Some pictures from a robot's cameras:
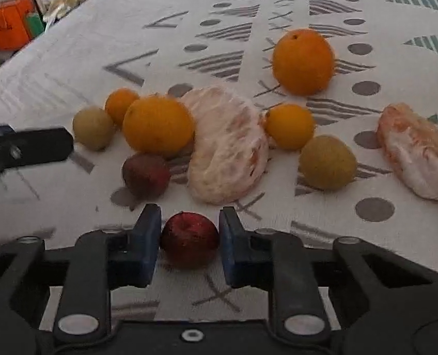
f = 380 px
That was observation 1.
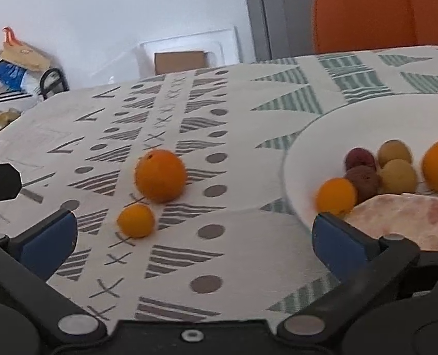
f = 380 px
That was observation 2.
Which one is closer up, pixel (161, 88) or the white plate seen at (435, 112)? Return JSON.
{"estimate": "white plate seen at (435, 112)"}

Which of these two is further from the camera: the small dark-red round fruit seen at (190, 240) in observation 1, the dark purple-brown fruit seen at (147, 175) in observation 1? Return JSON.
{"estimate": "dark purple-brown fruit"}

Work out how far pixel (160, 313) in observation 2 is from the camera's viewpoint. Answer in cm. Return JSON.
{"estimate_cm": 19.9}

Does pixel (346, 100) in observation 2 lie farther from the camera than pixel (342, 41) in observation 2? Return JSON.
{"estimate": false}

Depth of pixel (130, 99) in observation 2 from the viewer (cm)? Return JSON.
{"estimate_cm": 49.0}

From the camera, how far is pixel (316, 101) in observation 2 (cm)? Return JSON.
{"estimate_cm": 38.6}

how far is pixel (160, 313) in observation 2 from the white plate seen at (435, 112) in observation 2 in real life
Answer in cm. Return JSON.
{"estimate_cm": 24.8}

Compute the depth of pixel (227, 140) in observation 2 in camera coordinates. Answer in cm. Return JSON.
{"estimate_cm": 34.9}

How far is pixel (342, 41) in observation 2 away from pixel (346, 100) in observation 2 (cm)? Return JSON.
{"estimate_cm": 33.5}

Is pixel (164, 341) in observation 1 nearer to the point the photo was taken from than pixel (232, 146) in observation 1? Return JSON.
{"estimate": true}

